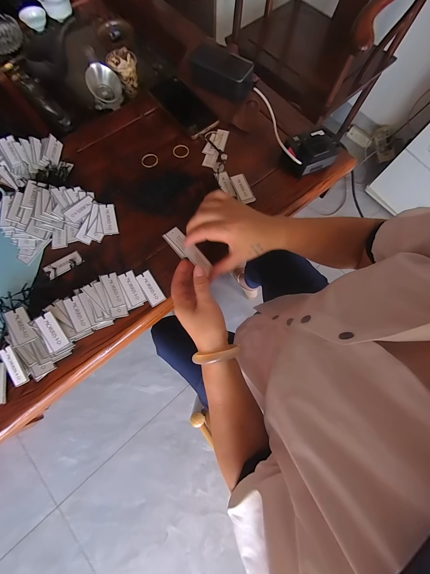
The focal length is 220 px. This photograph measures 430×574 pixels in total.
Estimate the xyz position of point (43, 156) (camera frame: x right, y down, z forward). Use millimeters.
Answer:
(-325, -248, 416)

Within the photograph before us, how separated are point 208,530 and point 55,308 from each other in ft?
3.661

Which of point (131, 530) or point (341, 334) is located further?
point (131, 530)

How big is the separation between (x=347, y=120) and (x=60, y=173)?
147.4 centimetres

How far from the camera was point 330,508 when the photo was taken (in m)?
0.154

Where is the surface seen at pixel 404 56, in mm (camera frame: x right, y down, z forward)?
(878, -1065, 1016)

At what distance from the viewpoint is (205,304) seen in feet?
0.925

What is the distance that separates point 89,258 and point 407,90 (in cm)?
177.2

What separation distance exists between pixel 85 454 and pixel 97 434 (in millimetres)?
88

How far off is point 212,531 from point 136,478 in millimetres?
368

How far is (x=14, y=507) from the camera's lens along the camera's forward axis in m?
1.010

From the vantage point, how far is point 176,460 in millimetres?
965

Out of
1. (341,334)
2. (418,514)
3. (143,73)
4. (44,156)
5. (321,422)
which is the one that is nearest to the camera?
(418,514)

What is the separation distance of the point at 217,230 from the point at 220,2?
1347 millimetres

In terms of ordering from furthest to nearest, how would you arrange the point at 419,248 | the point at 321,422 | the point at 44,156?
the point at 44,156, the point at 419,248, the point at 321,422

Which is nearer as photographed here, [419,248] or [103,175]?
[419,248]

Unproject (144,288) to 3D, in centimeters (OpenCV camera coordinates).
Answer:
(-11.6, 0.2, 36.0)

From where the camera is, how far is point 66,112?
18.80 inches

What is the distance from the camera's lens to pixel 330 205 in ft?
4.113

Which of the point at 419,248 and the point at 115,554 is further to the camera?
the point at 115,554

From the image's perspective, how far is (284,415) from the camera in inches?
8.58

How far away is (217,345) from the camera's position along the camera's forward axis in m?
0.281

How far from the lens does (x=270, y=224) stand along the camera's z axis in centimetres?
30.8
